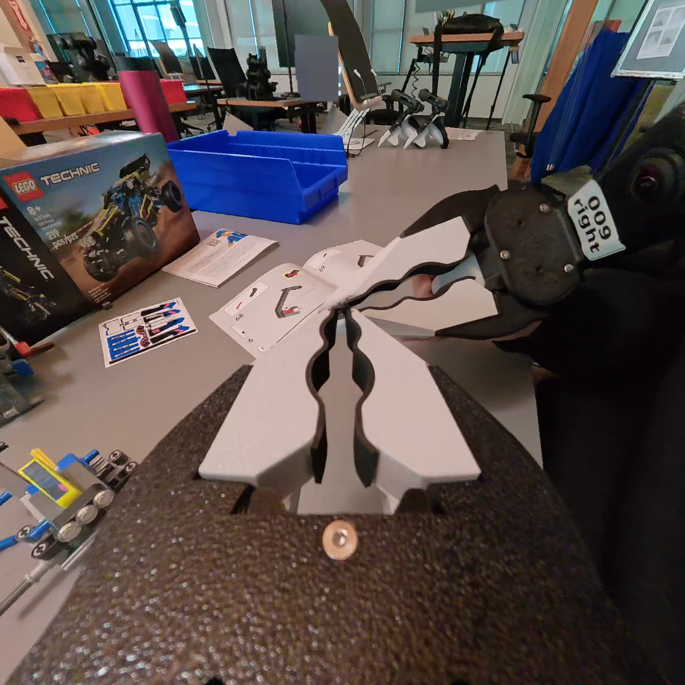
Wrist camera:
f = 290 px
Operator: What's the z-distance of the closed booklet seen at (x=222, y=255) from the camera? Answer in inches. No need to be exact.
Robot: The closed booklet seen at (x=222, y=255) sits about 16 in away.
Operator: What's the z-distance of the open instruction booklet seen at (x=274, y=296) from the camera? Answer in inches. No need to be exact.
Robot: The open instruction booklet seen at (x=274, y=296) sits about 13 in away.
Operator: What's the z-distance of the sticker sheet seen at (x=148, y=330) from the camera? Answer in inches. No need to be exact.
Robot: The sticker sheet seen at (x=148, y=330) sits about 12 in away.
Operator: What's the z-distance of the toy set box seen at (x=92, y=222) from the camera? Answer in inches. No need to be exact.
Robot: The toy set box seen at (x=92, y=222) sits about 12 in away.
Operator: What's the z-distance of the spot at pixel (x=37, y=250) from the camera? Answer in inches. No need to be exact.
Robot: The spot at pixel (x=37, y=250) sits about 11 in away.
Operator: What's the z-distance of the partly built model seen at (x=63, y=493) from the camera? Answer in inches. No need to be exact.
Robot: The partly built model seen at (x=63, y=493) sits about 6 in away.
